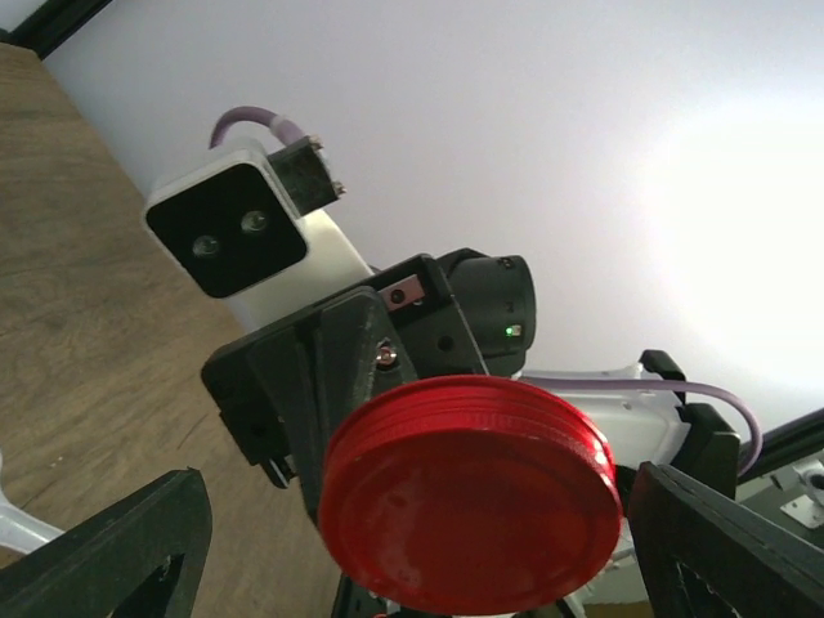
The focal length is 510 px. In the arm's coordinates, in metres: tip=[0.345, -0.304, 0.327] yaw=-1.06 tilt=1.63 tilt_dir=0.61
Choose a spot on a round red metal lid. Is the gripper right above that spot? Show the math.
Round red metal lid: pixel (470, 502)
Where the gripper would land: (420, 497)
Error right in the image ≈ 0.008 m
Error up in the image ≈ 0.001 m
Image right, in the arm's axes = (cos(yaw), sin(yaw)) = (cos(-1.06), sin(-1.06)) = (0.489, -0.872)
Image up, in the arm's axes = (-sin(yaw), cos(yaw)) = (0.872, 0.489)
Move = error right × image right + error up × image up = 0.008 × (0.489, -0.872) + 0.001 × (0.872, 0.489) = (0.005, -0.006) m
New position = tip + move = (0.345, -0.304) + (0.005, -0.006) = (0.350, -0.310) m
Length of the move = √(0.005² + (-0.006)²) = 0.008 m
Lined up (within 0.02 m)? 0.008 < 0.02, so yes
